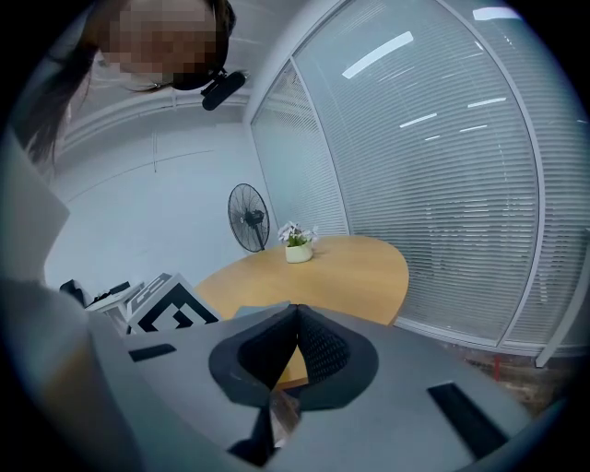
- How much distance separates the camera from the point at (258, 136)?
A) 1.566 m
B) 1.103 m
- A)
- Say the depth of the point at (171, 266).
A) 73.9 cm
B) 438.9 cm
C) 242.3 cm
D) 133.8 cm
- D)
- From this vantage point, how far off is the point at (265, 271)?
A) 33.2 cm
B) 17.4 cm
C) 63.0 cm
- C)
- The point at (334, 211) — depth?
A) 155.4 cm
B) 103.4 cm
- B)
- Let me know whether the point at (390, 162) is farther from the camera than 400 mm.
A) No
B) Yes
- B)
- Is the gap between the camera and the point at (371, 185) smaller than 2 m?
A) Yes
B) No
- A)
